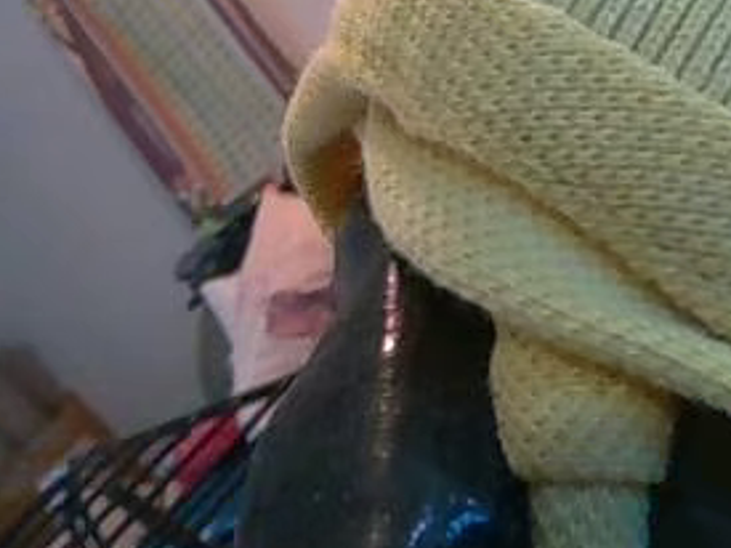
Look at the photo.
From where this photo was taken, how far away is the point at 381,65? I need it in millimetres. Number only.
72
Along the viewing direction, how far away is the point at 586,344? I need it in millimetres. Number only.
61
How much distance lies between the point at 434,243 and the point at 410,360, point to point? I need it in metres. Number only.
0.008
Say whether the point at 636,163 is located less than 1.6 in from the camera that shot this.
no
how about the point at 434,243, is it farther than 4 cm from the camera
yes
